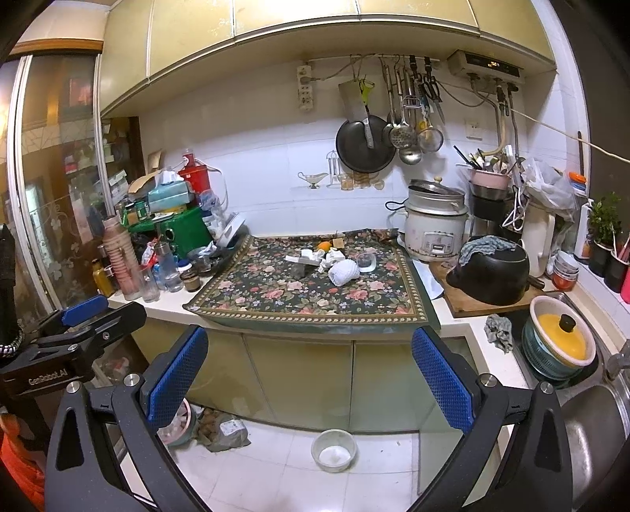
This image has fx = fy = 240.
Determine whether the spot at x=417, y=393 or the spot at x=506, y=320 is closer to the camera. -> spot at x=506, y=320
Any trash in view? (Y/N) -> Y
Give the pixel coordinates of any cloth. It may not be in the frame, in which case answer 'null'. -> x=315, y=294
